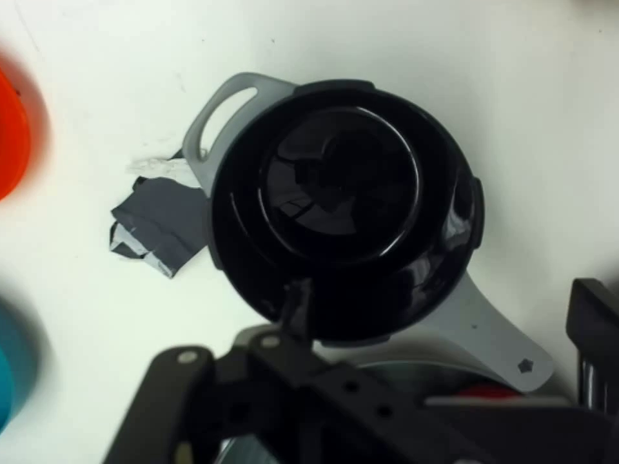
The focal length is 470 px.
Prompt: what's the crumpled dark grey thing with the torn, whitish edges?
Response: It looks like a torn piece of grey tape or wrapper.

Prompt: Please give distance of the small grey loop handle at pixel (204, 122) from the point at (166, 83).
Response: approx. 2.8 cm

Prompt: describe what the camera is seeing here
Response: A top-down view of a white surface with a black pot that has grey handles, a torn grey scrap beside it, orange and blue items at the left edge, and dark gripper parts in the foreground over another round container.

